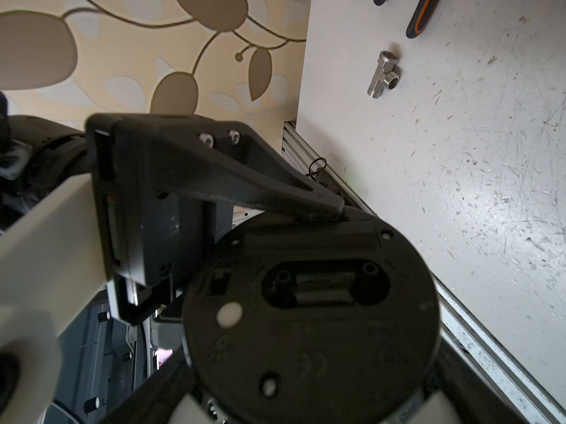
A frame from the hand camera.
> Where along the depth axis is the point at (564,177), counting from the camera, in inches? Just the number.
6.8
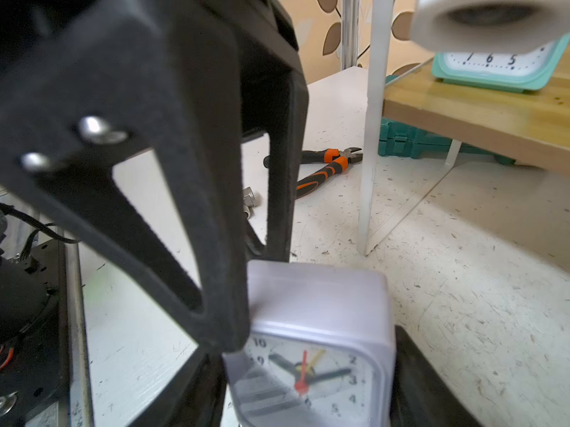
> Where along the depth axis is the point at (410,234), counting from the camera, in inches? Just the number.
10.5
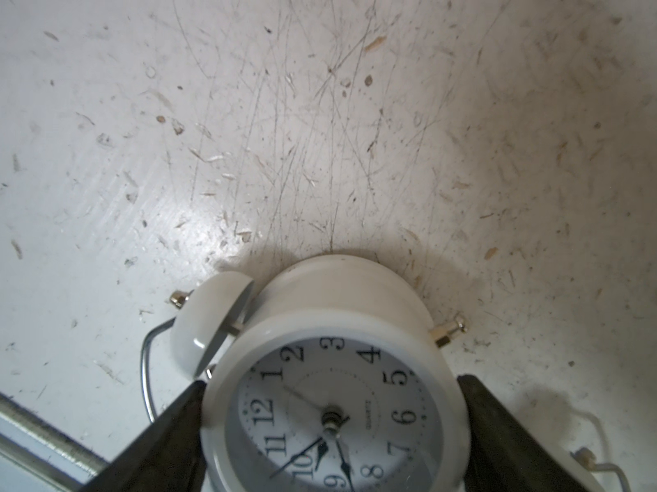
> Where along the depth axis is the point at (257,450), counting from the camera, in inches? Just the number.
3.2
